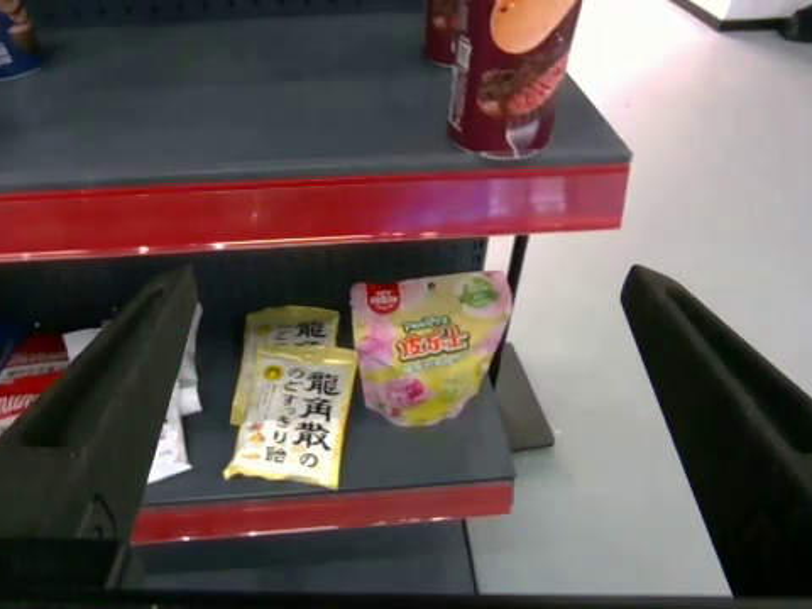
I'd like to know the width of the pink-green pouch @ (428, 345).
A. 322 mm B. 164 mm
B. 164 mm
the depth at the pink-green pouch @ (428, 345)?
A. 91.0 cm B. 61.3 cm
B. 61.3 cm
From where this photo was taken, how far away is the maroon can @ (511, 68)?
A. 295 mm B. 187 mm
A. 295 mm
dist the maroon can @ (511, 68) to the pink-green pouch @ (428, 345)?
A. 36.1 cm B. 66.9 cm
A. 36.1 cm
